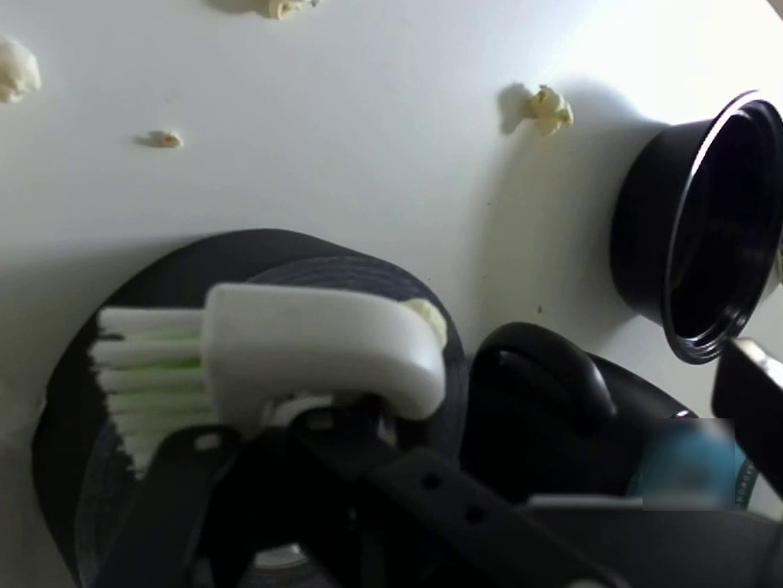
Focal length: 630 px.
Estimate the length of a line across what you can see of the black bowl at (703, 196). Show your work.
Physical size ≈ 14.2 cm
Opposite edges: (664, 331), (736, 99)
Size in the image = √((736 − 664)² + (331 − 99)²) = 243 px
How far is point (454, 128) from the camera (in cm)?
28.9
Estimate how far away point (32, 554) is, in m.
0.203
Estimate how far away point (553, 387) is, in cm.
27.5
